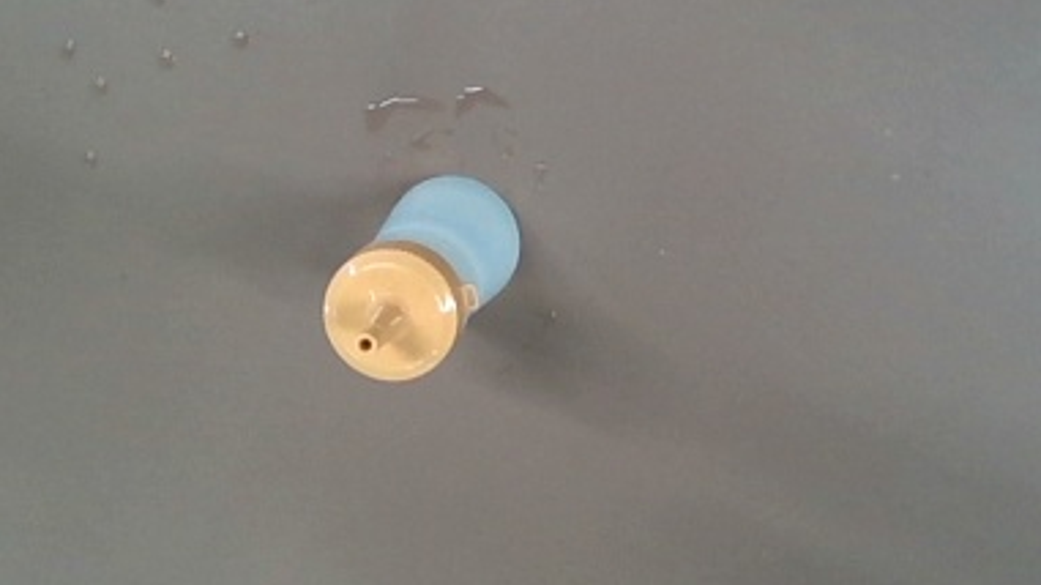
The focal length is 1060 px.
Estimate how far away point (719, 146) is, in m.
0.542
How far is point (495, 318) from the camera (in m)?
0.571
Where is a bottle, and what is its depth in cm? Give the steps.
Pixel: (441, 261)
Edges: (377, 238), (465, 316)
Apparent size = √((465 − 377)² + (316 − 238)²) = 118 px
Real size ≈ 4.7 cm
Distance = focal length × real size ÷ apparent size = 1060 × 4.7 ÷ 118 = 42.2 cm
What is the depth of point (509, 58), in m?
0.544
